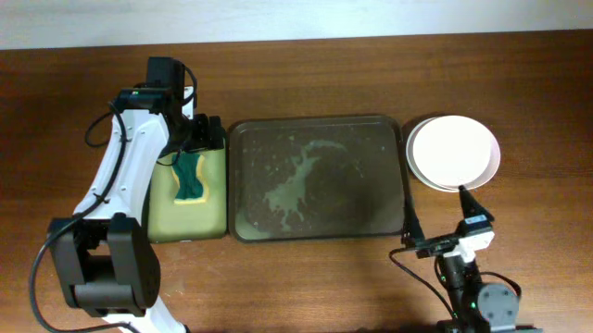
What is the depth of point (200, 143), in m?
0.77
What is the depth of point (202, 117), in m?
0.77
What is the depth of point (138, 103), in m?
0.58
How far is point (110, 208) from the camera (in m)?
0.47
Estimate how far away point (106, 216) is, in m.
0.46
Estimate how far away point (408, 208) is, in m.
0.70
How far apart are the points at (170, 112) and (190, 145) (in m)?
0.17
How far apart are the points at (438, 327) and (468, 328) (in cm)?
11.4
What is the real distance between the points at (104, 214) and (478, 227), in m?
0.56
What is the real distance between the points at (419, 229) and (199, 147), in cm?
40.4
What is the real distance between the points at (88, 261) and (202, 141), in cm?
32.4
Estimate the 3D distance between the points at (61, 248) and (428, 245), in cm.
50.1
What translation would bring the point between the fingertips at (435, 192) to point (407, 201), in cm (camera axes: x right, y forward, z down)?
-4.9, -1.0, 1.3
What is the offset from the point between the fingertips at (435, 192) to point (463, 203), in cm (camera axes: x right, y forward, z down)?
5.2, 0.9, 1.8
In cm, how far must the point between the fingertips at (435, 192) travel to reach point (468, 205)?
6.3
